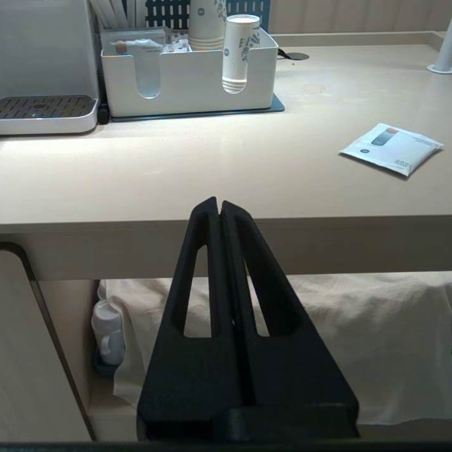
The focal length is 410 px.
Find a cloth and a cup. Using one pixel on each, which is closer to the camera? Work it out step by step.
Cloth: at (388, 318), depth ≈ 76.8 cm
Cup: at (210, 33), depth ≈ 67.0 cm
Depths: 67.0 < 76.8
Closer to the camera: cup
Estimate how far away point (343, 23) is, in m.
0.99
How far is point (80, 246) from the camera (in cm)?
50.0
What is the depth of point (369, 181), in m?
0.53
